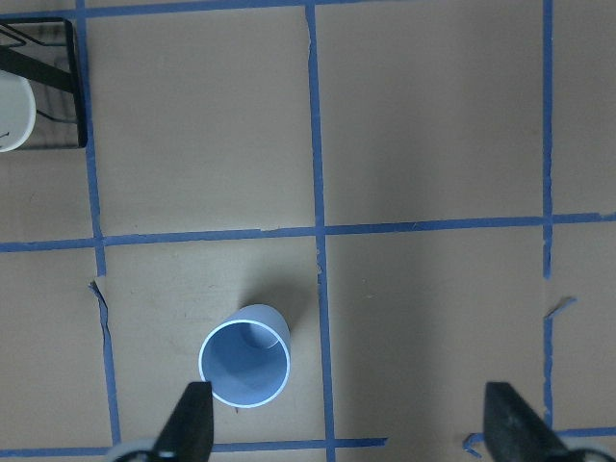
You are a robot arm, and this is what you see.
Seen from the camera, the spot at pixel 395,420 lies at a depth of 489 mm.
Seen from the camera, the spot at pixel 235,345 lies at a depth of 453 mm.
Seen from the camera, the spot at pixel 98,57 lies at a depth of 460 mm.
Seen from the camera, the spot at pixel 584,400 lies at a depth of 481 mm.
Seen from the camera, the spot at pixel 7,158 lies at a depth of 472 mm.
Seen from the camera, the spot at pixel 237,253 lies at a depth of 476 mm.
